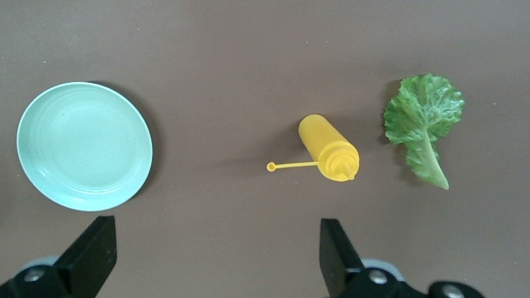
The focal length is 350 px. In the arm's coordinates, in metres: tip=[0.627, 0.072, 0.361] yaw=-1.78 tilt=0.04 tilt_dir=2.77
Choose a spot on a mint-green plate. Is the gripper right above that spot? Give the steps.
Mint-green plate: pixel (83, 138)
Going straight down, the gripper lands at: (236, 101)
Gap right in the image ≈ -0.233 m
Gap up in the image ≈ -0.052 m
Image right, in the arm's axes = (cos(yaw), sin(yaw)) = (cos(-1.78), sin(-1.78)) = (-0.208, -0.978)
Image up, in the arm's axes = (-sin(yaw), cos(yaw)) = (0.978, -0.208)
Move = gap right × image right + gap up × image up = -0.233 × (-0.208, -0.978) + (-0.052) × (0.978, -0.208) = (-0.002, 0.239) m
Target = tip + move = (0.627, 0.072) + (-0.002, 0.239) = (0.625, 0.311) m
Length of the move = √((-0.002)² + 0.239²) = 0.239 m
Lined up (within 0.02 m)? 0.239 ≥ 0.02, so no
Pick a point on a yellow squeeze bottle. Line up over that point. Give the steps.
Yellow squeeze bottle: pixel (335, 156)
Going straight down, the gripper lands at: (236, 101)
Gap right in the image ≈ 0.113 m
Gap up in the image ≈ -0.039 m
Image right, in the arm's axes = (cos(yaw), sin(yaw)) = (cos(-1.78), sin(-1.78)) = (-0.208, -0.978)
Image up, in the arm's axes = (-sin(yaw), cos(yaw)) = (0.978, -0.208)
Move = gap right × image right + gap up × image up = 0.113 × (-0.208, -0.978) + (-0.039) × (0.978, -0.208) = (-0.062, -0.102) m
Target = tip + move = (0.627, 0.072) + (-0.062, -0.102) = (0.565, -0.030) m
Length of the move = √((-0.062)² + (-0.102)²) = 0.119 m
Already lined up (within 0.02 m)? 0.119 ≥ 0.02, so no
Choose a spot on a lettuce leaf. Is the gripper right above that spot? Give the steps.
Lettuce leaf: pixel (420, 115)
Going straight down, the gripper lands at: (236, 101)
Gap right in the image ≈ 0.271 m
Gap up in the image ≈ -0.022 m
Image right, in the arm's axes = (cos(yaw), sin(yaw)) = (cos(-1.78), sin(-1.78)) = (-0.208, -0.978)
Image up, in the arm's axes = (-sin(yaw), cos(yaw)) = (0.978, -0.208)
Move = gap right × image right + gap up × image up = 0.271 × (-0.208, -0.978) + (-0.022) × (0.978, -0.208) = (-0.078, -0.260) m
Target = tip + move = (0.627, 0.072) + (-0.078, -0.260) = (0.549, -0.188) m
Length of the move = √((-0.078)² + (-0.260)²) = 0.271 m
Lined up (within 0.02 m)? 0.271 ≥ 0.02, so no
